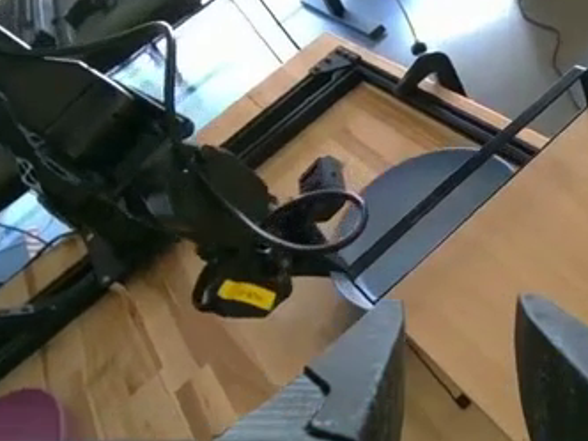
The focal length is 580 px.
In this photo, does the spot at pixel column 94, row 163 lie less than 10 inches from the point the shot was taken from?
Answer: no
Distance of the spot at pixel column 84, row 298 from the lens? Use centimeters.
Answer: 77.8 centimeters
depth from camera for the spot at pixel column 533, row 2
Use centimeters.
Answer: 216.3 centimeters
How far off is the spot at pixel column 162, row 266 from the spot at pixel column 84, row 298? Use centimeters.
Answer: 10.6 centimeters
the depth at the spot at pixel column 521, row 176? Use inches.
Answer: 14.0 inches
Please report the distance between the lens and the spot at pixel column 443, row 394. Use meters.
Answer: 0.451 meters
